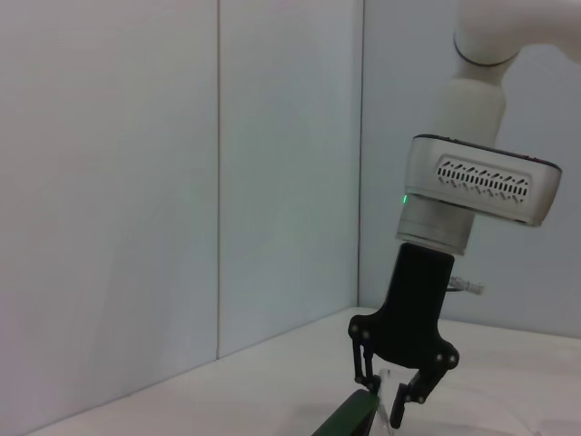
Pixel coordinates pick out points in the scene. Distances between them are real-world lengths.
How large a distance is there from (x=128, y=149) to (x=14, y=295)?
169 mm

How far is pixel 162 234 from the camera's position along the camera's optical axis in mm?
584

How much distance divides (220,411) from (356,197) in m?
0.50

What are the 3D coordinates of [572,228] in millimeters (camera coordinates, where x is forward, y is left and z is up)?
(800, -412, -12)

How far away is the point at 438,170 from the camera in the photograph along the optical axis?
40.3 centimetres

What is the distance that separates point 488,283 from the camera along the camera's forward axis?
0.87m

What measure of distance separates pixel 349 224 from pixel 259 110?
0.31 m

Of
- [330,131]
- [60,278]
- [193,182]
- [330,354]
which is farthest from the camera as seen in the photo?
[330,131]

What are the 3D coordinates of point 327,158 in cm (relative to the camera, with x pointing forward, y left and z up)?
(85.6, -6.7, 9.6)

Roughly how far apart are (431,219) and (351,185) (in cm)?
51.8

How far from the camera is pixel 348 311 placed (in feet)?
3.11

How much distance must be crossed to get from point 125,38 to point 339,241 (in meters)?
0.50

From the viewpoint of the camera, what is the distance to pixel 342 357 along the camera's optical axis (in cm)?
71.1

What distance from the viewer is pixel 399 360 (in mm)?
437

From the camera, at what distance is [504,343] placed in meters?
0.78

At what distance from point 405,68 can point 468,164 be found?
54.2cm

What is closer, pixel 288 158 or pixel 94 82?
pixel 94 82

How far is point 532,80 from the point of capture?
80.0cm

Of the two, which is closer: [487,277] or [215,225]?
[215,225]

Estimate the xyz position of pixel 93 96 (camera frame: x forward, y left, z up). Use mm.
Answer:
(499, 171, 111)

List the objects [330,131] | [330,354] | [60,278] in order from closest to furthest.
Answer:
1. [60,278]
2. [330,354]
3. [330,131]

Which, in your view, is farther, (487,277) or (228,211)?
(487,277)

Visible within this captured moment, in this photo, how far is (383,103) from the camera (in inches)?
36.09
